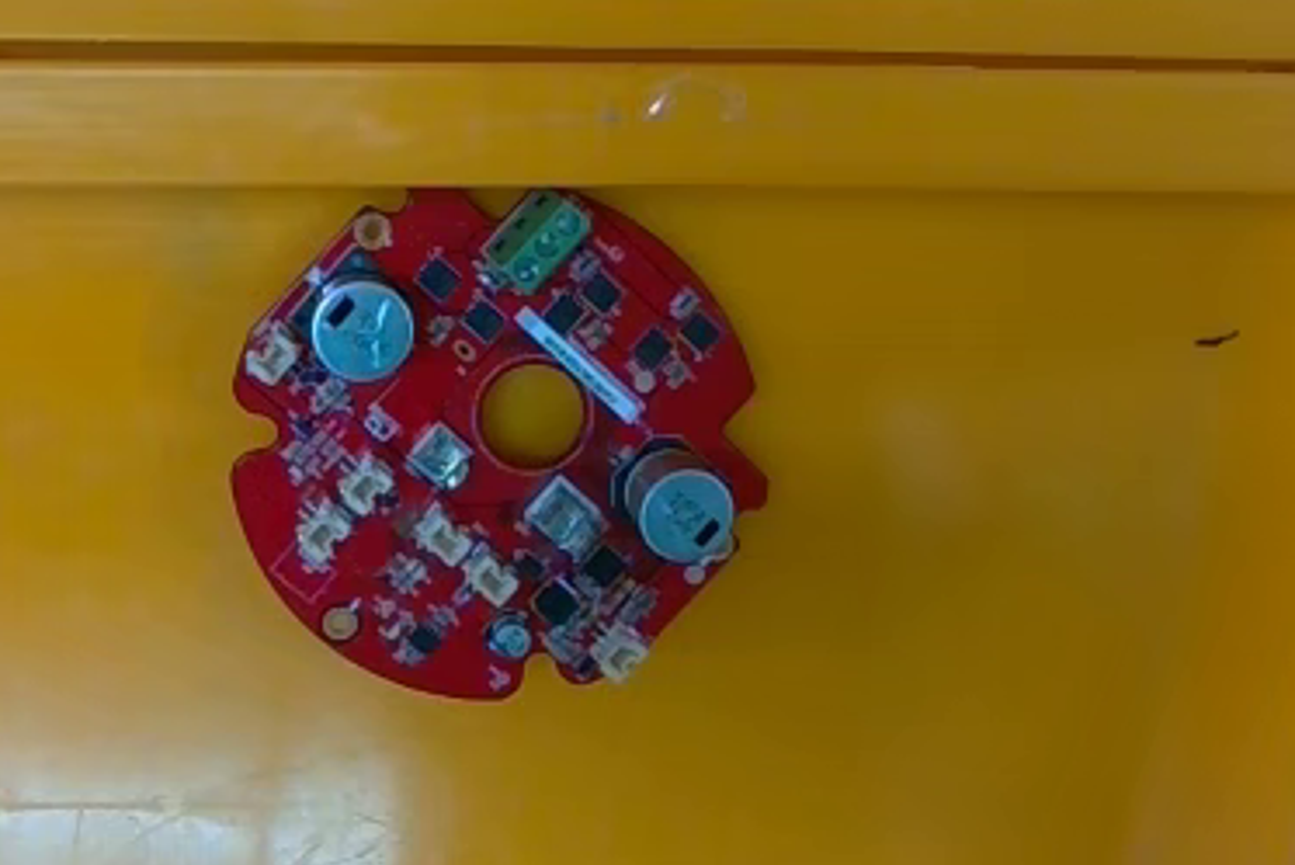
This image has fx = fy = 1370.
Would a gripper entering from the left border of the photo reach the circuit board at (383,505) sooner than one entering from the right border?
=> Yes.
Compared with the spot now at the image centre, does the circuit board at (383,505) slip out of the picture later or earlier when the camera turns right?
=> Earlier.
